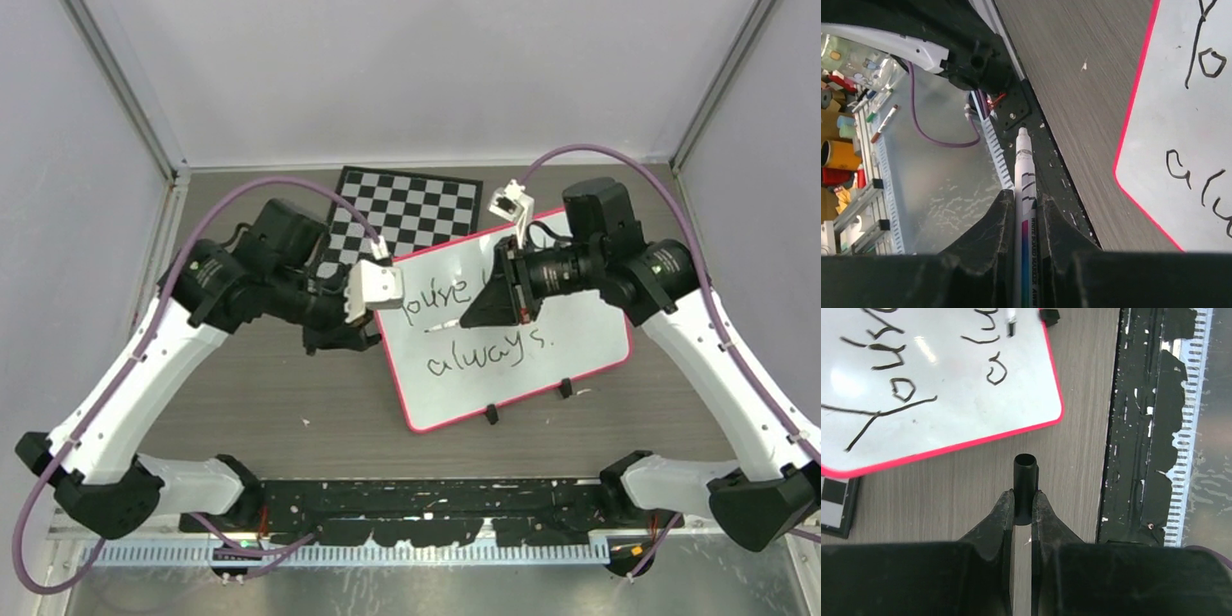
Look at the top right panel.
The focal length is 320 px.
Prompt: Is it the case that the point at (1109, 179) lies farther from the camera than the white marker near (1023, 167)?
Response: Yes.

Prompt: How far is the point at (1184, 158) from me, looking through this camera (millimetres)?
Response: 294 millimetres, roughly.

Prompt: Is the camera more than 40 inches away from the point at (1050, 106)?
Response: No.

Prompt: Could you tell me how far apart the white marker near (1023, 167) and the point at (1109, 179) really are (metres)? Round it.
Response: About 0.32 metres apart.

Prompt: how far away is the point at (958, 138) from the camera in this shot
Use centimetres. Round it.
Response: Around 68 centimetres.

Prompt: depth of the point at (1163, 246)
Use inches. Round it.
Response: Somewhere near 16 inches.

